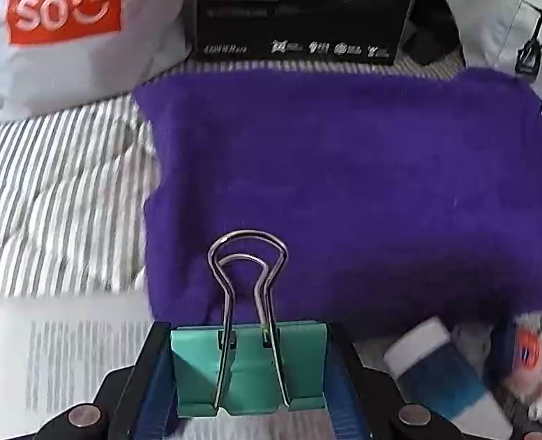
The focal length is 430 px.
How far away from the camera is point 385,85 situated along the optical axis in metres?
0.340

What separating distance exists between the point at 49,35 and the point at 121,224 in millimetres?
150

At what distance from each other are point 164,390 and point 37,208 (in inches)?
8.83

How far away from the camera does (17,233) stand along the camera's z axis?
0.253 metres

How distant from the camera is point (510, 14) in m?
0.323

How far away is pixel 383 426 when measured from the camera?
0.072m

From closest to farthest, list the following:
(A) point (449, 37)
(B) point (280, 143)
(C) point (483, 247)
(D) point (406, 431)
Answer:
(D) point (406, 431), (C) point (483, 247), (B) point (280, 143), (A) point (449, 37)

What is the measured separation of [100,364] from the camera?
201 mm

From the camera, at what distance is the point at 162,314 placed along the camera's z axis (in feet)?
0.596

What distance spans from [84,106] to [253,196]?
186 millimetres

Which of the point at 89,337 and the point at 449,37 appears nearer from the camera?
the point at 89,337

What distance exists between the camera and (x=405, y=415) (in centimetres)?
7.3

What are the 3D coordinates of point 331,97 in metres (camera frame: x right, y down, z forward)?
(0.050, -0.100, 0.337)

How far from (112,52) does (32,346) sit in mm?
223

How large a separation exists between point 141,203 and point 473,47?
14.51 inches

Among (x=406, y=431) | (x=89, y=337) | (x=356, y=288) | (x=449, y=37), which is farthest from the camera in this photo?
(x=449, y=37)

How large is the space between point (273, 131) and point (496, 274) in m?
0.194

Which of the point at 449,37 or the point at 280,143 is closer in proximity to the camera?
the point at 280,143

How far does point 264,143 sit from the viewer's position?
31.6 cm

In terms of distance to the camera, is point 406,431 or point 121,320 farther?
point 121,320

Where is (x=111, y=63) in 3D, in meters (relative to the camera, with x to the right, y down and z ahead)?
(-0.127, -0.126, 0.310)

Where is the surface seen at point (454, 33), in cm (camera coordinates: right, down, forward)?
(22.2, -22.2, 44.6)

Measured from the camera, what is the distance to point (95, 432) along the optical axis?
0.067m
